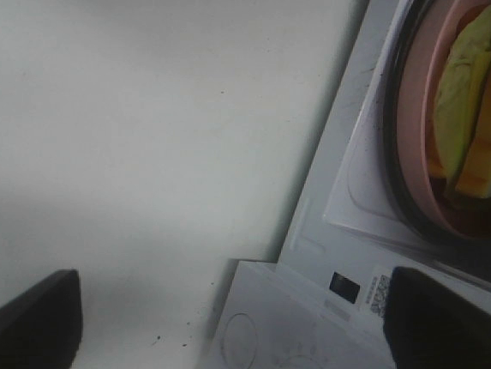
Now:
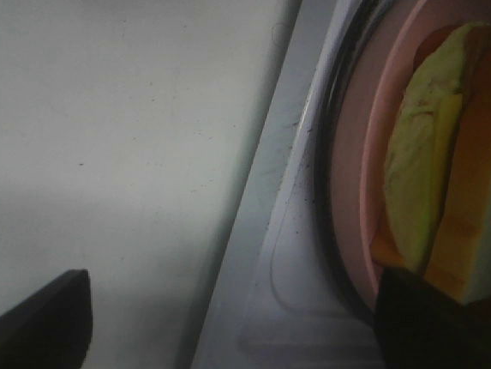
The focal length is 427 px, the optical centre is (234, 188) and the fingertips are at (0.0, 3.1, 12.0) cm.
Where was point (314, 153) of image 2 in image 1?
[383, 92]
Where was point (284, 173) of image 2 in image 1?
[362, 103]
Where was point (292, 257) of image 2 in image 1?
[362, 169]
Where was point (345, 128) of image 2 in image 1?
[412, 68]
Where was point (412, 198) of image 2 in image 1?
[453, 126]
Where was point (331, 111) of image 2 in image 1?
[398, 61]
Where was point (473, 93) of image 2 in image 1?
out of view
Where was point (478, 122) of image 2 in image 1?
out of view
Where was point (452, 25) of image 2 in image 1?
[485, 4]
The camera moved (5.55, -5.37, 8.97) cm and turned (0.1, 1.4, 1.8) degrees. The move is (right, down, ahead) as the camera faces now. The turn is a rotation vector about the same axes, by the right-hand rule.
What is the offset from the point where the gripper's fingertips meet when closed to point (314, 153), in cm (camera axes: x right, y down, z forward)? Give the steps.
In image 1: (383, 92)
Lens distortion: small
With the camera's turn undone = (383, 92) rotated by (-0.1, -1.4, -1.8) degrees = (368, 89)
Disparity in y = 89 - 153 = -64 px
Pixels from centre = 89 - 188 = -99 px
Depth = (focal length · move down - pixels from centre · move ahead) / disparity = (427 · (-5.37) - (-99) · 8.97) / (-64) = (-2292.99 - (-888.03)) / (-64) = -1404.96 / (-64) = 22.0 cm
Right of the camera = (x - centre x) · depth / focal length = (314 - 234) · 22.0 / 427 = 4.1 cm
Down from the camera = (y - centre y) · depth / focal length = (153 - 188) · 22.0 / 427 = -1.8 cm
From the fingertips = (right, down, depth) - fingertips = (4.1, -1.8, 22.0) - (0.0, 3.1, 12.0) = (4.1, -4.9, 10.0) cm
Would the fingertips close on that exact spot? no
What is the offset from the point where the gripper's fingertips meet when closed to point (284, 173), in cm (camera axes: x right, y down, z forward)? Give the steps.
In image 1: (362, 103)
Lens distortion: small
With the camera's turn undone = (362, 103) rotated by (-0.1, -1.4, -1.8) degrees = (348, 101)
Disparity in y = 101 - 173 = -72 px
Pixels from centre = 101 - 188 = -87 px
Depth = (focal length · move down - pixels from centre · move ahead) / disparity = (427 · (-5.37) - (-87) · 8.97) / (-72) = (-2292.99 - (-780.39)) / (-72) = -1512.6 / (-72) = 21.0 cm
Right of the camera = (x - centre x) · depth / focal length = (284 - 234) · 21.0 / 427 = 2.5 cm
Down from the camera = (y - centre y) · depth / focal length = (173 - 188) · 21.0 / 427 = -0.7 cm
From the fingertips = (right, down, depth) - fingertips = (2.5, -0.7, 21.0) - (0.0, 3.1, 12.0) = (2.5, -3.8, 9.0) cm
Would the fingertips close on that exact spot? no
